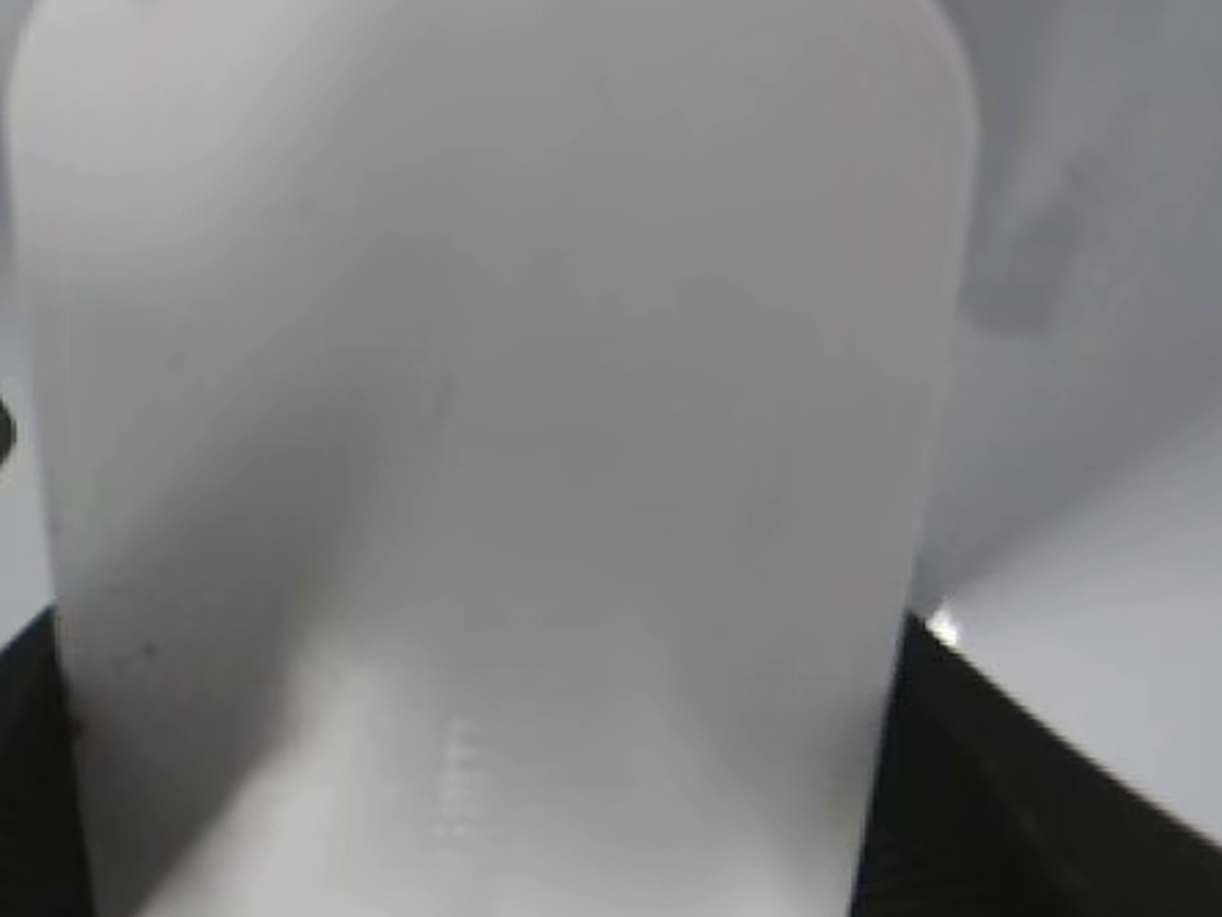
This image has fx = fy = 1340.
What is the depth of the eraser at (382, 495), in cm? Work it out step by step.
Real size ≈ 6.3 cm
Opposite edges: (45, 495), (924, 495)
Size in the image = 924 - 45 = 879 px
Depth = focal length · real size / size in the image = 1340 · 6.3 / 879 = 9.6 cm
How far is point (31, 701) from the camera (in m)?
0.095
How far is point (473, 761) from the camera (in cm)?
10.4
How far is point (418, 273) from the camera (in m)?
0.090
